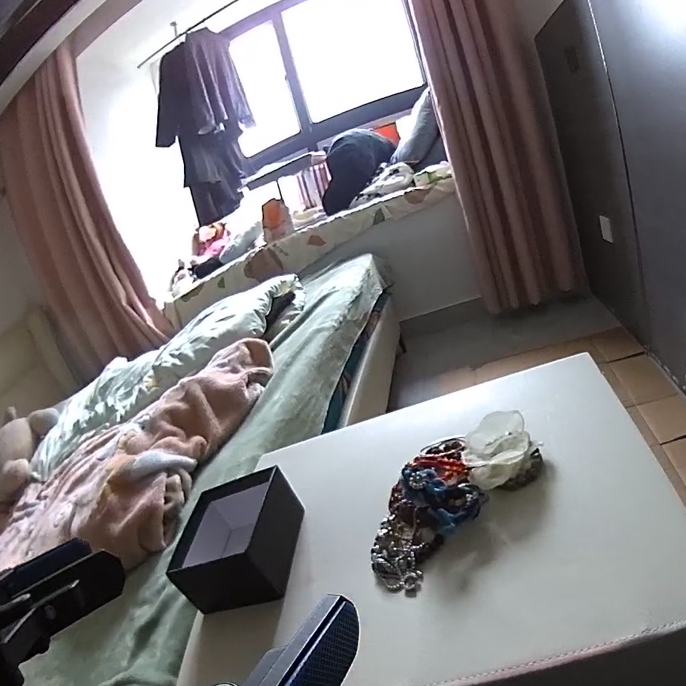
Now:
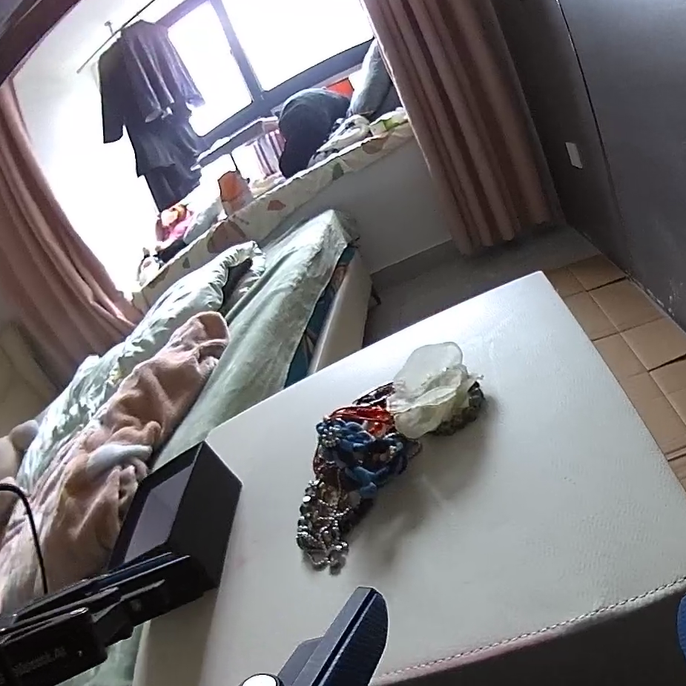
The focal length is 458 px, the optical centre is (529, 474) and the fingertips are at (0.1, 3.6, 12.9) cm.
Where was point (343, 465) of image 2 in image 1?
[425, 506]
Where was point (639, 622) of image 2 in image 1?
[674, 644]
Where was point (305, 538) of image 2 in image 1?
[381, 564]
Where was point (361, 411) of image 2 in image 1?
[436, 460]
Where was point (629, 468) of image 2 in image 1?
[663, 526]
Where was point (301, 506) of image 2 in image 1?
[377, 537]
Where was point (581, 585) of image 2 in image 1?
[629, 613]
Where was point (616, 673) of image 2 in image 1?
out of view
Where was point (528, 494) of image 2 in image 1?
[582, 541]
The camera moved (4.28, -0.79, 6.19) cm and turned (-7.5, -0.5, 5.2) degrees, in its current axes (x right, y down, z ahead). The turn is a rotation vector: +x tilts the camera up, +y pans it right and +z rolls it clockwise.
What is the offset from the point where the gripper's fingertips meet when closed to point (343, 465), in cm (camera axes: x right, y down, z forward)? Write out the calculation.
Same point in image 1: (425, 506)
Lens distortion: too large to triangulate
Estimated depth ≈ 28.5 cm
Right of the camera ≈ -12.3 cm
Down from the camera ≈ -0.6 cm
Offset = (right, down, depth) − fingertips = (-12.3, -0.6, 28.5) − (0.1, 3.6, 12.9) = (-12.4, -4.2, 15.6) cm
Between the fingers? no
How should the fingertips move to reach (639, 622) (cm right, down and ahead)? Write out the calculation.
Same point in image 1: (674, 644)
Lens distortion: too large to triangulate
Estimated depth ≈ 19.3 cm
Right of the camera ≈ 4.9 cm
Down from the camera ≈ 6.6 cm
Offset = (right, down, depth) − fingertips = (4.9, 6.6, 19.3) − (0.1, 3.6, 12.9) = (4.8, 3.0, 6.4) cm
Between the fingers? no
